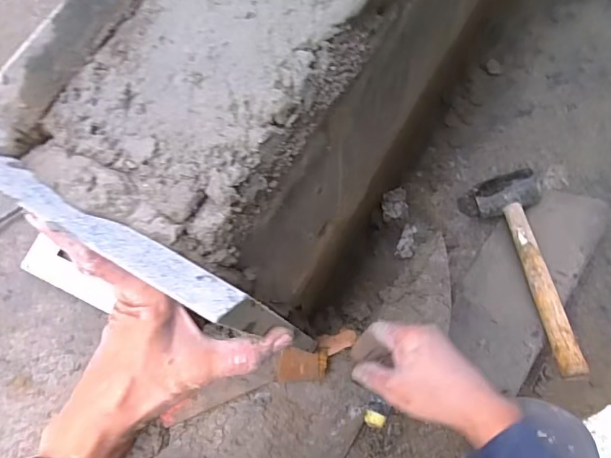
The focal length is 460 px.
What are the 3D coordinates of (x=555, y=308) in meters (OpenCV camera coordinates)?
(0.341, 0.109, 0.607)

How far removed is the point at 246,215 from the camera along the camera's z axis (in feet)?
0.880

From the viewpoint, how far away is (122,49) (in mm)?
288

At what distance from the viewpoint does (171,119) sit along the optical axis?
0.264 metres

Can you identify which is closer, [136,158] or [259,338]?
[136,158]

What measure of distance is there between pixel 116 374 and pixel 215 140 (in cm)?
16.7

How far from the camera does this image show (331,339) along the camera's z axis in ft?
2.397

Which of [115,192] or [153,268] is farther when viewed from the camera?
[115,192]

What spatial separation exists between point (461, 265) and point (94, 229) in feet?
2.067

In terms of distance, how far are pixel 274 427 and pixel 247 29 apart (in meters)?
0.612

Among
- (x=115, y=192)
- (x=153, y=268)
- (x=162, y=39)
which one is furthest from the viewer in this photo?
(x=162, y=39)

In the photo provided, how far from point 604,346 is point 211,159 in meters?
0.722

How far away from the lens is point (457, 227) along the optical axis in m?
0.779

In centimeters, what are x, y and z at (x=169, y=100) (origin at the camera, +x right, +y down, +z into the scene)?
(-7.6, -7.2, 26.8)

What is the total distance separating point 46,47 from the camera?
0.890 feet

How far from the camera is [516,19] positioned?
0.872 meters

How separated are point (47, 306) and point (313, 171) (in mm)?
509

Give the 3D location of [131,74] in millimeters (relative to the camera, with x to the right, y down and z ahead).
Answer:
(-101, -90, 279)

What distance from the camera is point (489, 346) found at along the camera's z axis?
0.652 metres

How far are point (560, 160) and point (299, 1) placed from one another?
2.255 ft

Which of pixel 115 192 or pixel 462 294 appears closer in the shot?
pixel 115 192

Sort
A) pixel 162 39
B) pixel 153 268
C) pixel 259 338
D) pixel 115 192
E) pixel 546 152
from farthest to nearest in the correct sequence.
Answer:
pixel 546 152, pixel 259 338, pixel 162 39, pixel 115 192, pixel 153 268

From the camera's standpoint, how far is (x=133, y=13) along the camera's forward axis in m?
0.293
